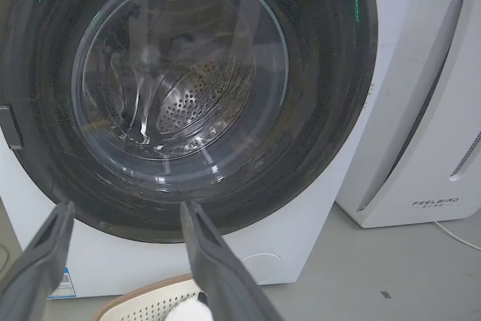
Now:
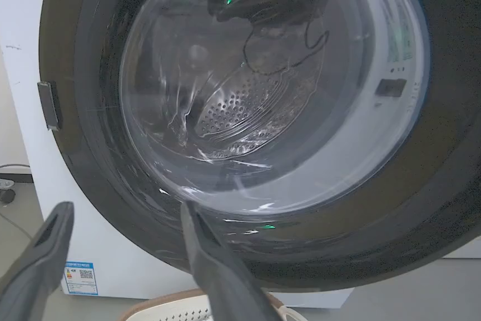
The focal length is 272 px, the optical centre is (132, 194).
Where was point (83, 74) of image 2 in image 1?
[37, 95]
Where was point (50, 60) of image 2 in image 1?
[4, 86]
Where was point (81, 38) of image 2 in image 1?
[31, 63]
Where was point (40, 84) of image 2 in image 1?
out of view
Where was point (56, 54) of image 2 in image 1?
[9, 79]
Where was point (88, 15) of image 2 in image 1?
[35, 43]
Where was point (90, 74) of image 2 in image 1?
[44, 94]
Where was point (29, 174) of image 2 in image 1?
out of view
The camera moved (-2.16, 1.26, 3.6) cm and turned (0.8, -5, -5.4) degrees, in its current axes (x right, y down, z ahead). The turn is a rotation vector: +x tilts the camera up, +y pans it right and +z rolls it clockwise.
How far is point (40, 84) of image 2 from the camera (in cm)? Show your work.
Match in image 1: out of view, so can't triangulate
Depth by eye ≈ 33.0 cm
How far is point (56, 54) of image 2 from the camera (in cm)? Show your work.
Match in image 1: (9, 79)
Lens distortion: small
With the camera's turn undone = (9, 79) rotated by (-0.8, 5, 5.4) degrees = (48, 78)
Disparity in y = 78 - 54 = 24 px
Pixels from centre = 78 - 194 = -116 px
Depth = (focal length * move down - pixels from centre * move ahead) / disparity = (272 * 1.26 - (-116) * 3.6) / 24 = (342.72 - (-417.6)) / 24 = 760.32 / 24 = 31.7 cm
